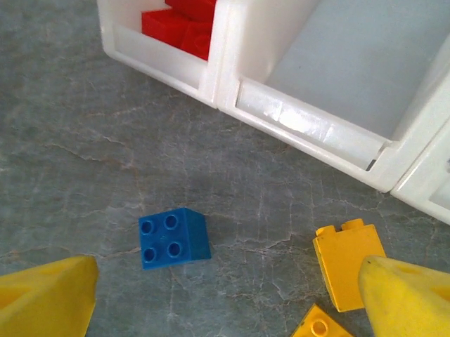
[request] Pushing the lone blue lego at column 174, row 237 away from the yellow lego at column 348, row 261: right or left, camera view?
[reply] left
[request] Tap the lone blue lego at column 174, row 237 on its side farthest from the yellow lego at column 348, row 261. Does it scoot left or right as the camera sees it?
[reply] right
